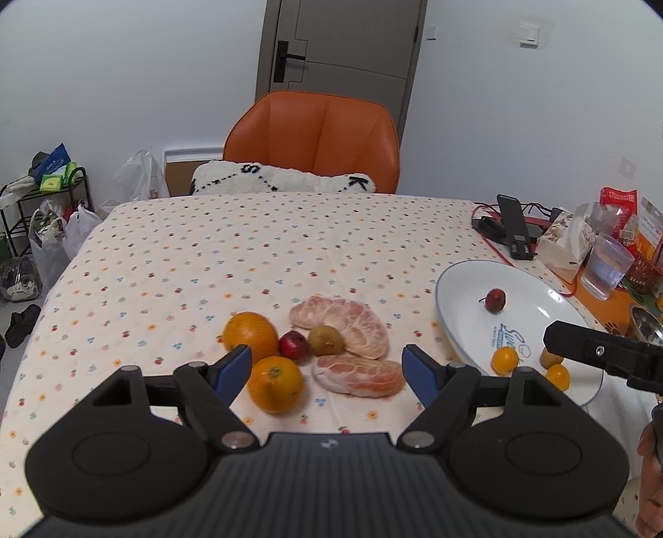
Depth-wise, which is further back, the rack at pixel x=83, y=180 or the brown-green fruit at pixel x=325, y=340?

That would be the rack.

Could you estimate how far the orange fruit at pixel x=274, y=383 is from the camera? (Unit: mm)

Roughly 184 mm from the viewpoint.

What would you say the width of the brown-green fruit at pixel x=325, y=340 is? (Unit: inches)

About 1.1 in.

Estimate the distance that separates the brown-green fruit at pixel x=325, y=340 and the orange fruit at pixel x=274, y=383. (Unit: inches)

2.4 in

